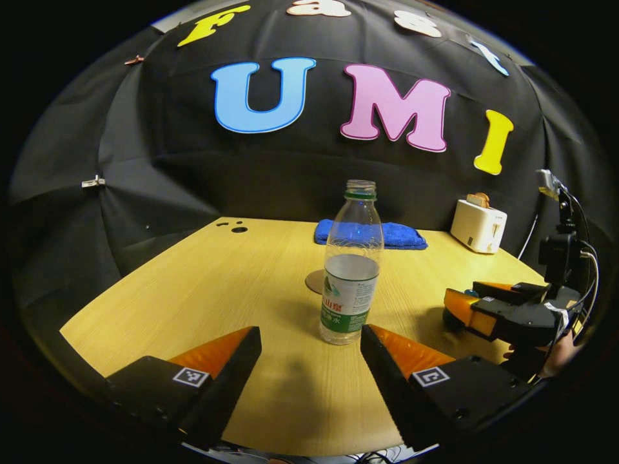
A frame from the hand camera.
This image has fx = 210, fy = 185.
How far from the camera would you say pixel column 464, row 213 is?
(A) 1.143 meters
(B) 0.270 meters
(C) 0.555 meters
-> C
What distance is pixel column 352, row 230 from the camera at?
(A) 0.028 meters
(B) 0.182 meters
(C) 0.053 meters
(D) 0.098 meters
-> B
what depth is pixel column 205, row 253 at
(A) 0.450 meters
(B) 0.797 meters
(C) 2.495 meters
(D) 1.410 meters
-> A
